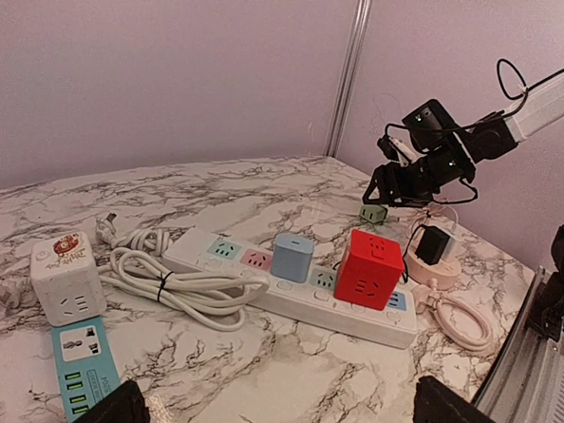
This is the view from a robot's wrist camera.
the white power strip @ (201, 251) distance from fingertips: 295 millimetres.
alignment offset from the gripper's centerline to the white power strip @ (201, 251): 90 millimetres left, 86 millimetres down.
